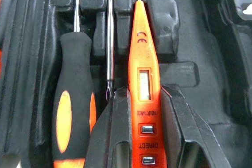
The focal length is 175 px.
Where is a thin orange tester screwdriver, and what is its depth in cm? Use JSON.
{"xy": [143, 64], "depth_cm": 9.1}
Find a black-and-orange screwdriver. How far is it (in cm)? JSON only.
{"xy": [72, 118], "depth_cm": 8.8}
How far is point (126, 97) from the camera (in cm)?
8.2
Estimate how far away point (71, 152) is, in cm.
8.3
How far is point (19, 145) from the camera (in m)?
0.080
